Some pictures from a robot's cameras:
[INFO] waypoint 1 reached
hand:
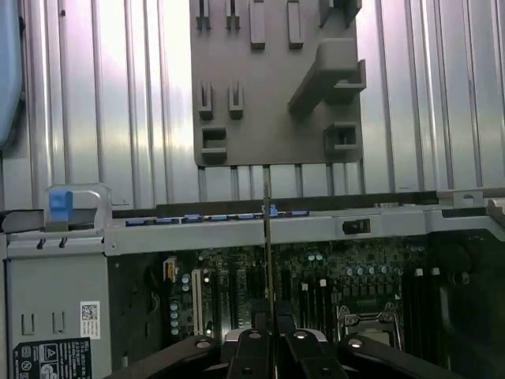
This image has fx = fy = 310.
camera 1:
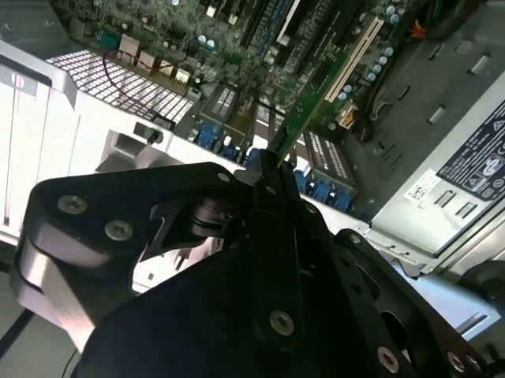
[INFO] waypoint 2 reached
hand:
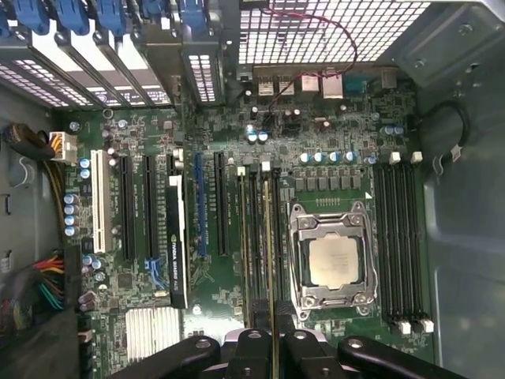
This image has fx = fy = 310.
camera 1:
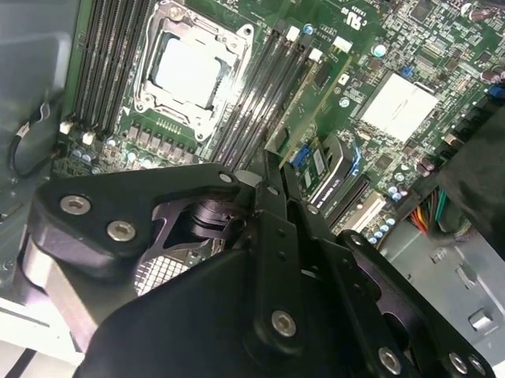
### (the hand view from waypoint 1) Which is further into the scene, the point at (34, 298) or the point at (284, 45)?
point at (284, 45)

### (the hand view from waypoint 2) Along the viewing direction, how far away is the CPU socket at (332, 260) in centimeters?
27.4

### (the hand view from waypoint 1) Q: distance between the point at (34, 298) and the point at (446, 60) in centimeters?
51.1

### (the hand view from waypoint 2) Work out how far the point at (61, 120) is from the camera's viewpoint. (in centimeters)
27.4

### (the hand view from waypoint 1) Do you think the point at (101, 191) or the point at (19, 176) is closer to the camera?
point at (101, 191)

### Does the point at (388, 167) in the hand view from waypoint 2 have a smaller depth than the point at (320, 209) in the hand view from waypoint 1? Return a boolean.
true

